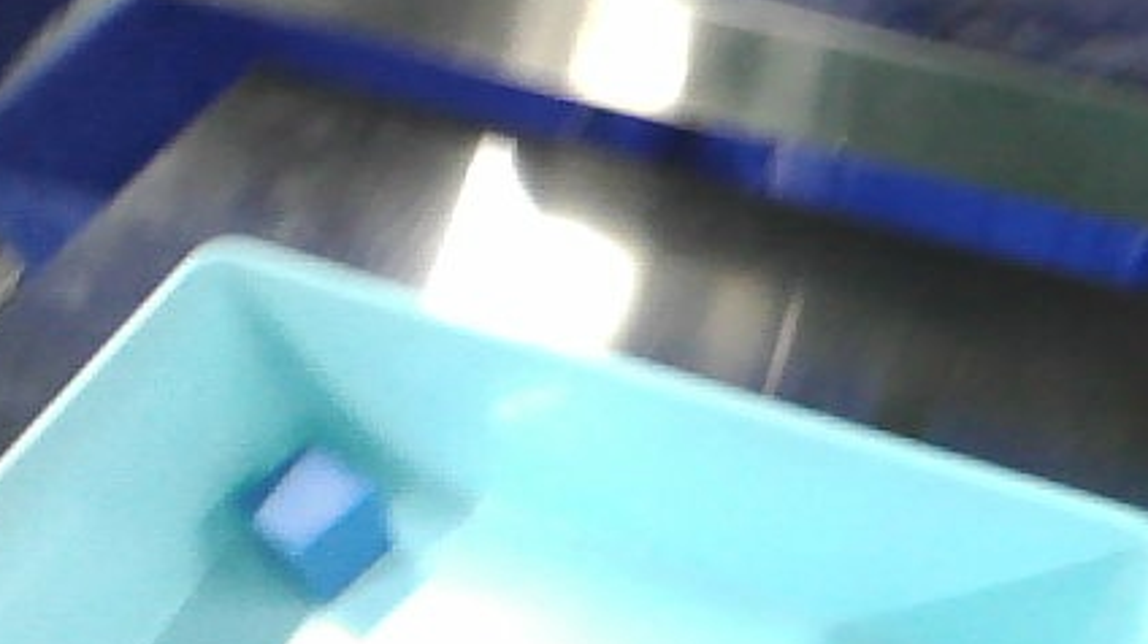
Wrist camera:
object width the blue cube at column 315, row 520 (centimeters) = 4
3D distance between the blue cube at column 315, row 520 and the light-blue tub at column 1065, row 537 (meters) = 0.25
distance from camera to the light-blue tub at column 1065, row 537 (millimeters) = 383
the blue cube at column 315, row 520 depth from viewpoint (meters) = 0.46
